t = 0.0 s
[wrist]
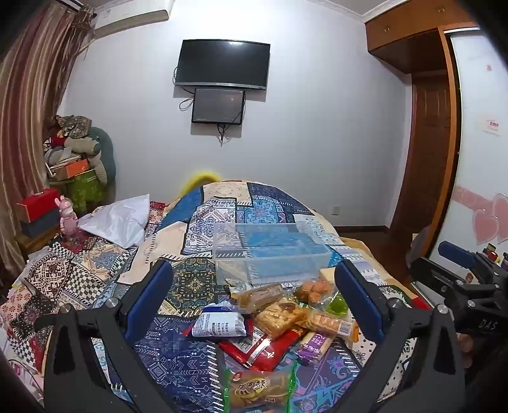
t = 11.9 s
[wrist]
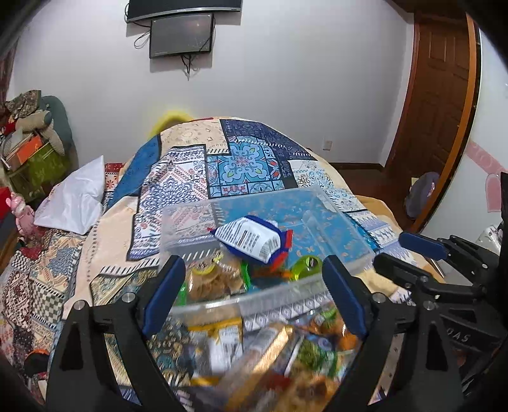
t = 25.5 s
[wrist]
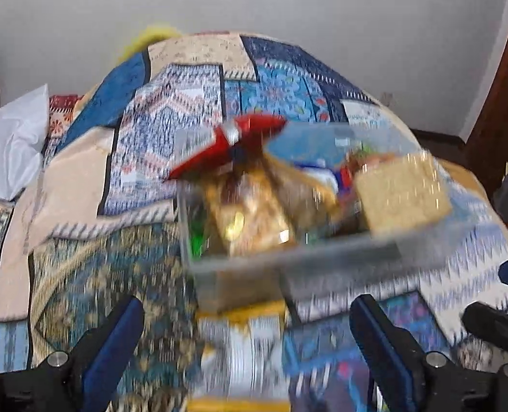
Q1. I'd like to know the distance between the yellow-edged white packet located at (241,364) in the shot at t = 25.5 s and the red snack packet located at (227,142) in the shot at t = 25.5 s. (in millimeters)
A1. 143

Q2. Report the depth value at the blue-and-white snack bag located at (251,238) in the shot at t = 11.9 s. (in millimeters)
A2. 228

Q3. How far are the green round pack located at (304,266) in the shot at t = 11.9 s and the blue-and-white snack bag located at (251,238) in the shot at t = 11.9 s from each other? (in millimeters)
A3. 84

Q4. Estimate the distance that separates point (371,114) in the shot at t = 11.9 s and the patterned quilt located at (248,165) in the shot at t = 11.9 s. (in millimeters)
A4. 1723

